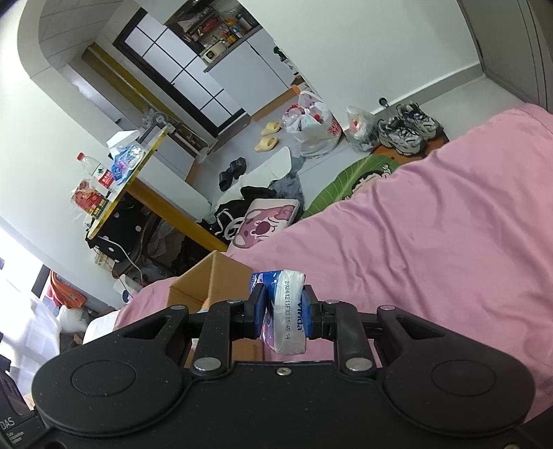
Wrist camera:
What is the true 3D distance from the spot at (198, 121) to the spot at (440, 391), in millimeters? roughly 3292 millimeters
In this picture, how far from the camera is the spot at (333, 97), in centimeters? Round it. roughly 112 centimeters
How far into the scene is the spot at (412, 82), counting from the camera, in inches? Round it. roughly 39 inches
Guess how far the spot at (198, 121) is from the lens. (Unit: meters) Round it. roughly 2.84 meters
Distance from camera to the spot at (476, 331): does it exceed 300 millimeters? no
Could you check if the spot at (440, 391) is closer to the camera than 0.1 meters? yes
